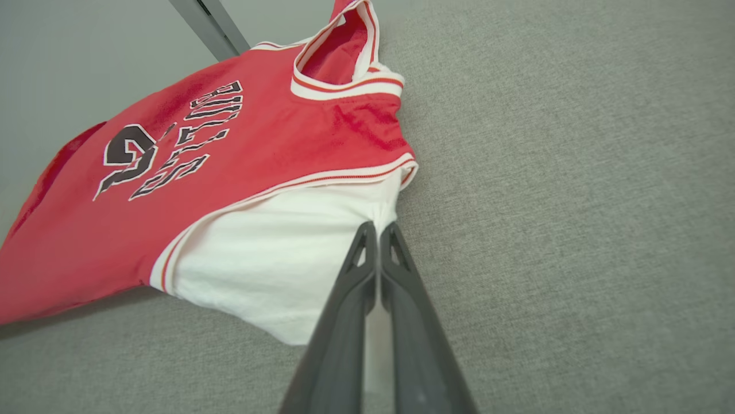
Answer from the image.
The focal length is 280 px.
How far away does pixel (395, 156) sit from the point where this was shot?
6.4 in
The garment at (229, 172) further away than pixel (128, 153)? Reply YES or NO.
NO
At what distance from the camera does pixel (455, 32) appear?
9.4 in
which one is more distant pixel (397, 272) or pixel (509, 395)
pixel (509, 395)
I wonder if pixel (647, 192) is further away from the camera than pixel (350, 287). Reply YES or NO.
YES
